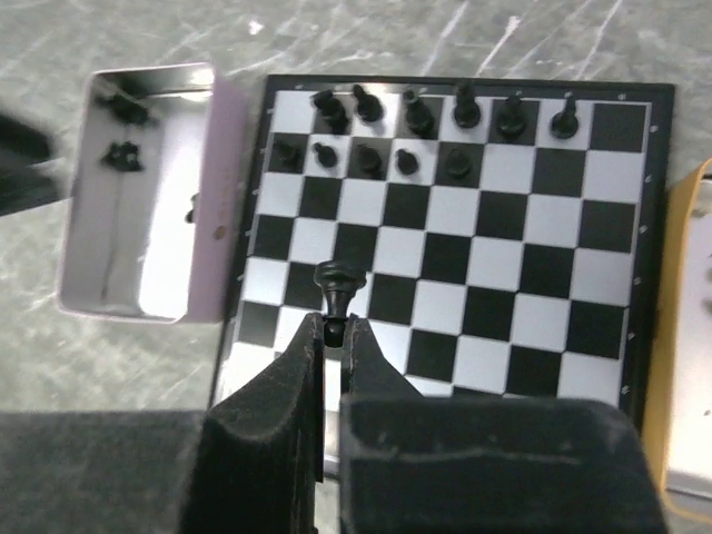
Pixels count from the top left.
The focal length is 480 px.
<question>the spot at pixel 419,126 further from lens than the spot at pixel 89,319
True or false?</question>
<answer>False</answer>
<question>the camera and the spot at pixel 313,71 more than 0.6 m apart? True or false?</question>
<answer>False</answer>
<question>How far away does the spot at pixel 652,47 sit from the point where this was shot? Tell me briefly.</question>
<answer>Around 0.314 m.</answer>
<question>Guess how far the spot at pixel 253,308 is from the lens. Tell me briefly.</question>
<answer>Approximately 0.353 m.</answer>
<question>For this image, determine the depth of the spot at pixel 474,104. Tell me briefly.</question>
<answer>Close to 0.317 m.</answer>
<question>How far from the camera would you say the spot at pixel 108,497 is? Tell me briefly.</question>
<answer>It's 0.030 m away.</answer>
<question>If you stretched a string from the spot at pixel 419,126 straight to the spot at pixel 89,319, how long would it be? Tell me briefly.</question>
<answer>It's about 0.318 m.</answer>
